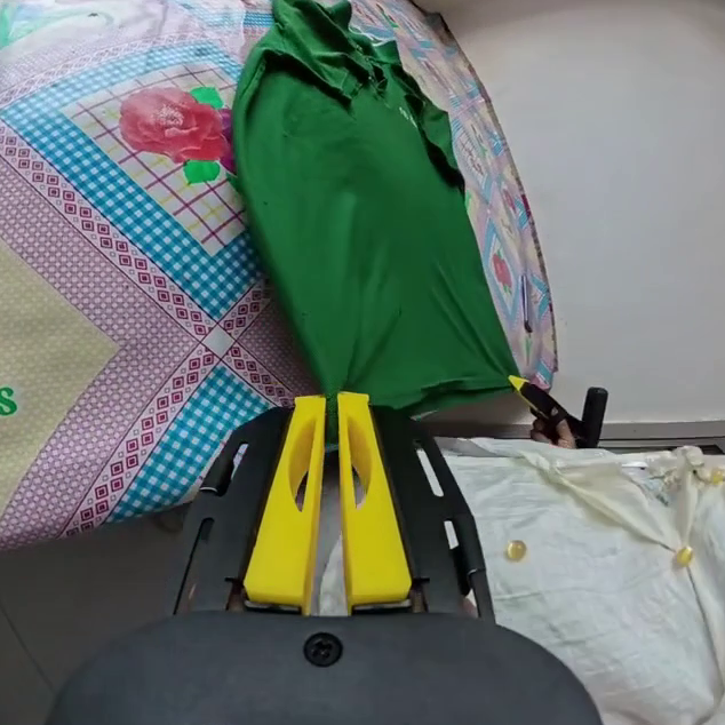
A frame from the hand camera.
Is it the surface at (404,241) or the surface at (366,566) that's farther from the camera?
the surface at (404,241)

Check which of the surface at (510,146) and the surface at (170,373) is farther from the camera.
the surface at (510,146)

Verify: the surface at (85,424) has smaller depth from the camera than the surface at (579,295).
yes

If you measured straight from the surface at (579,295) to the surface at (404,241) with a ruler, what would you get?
119.6 centimeters

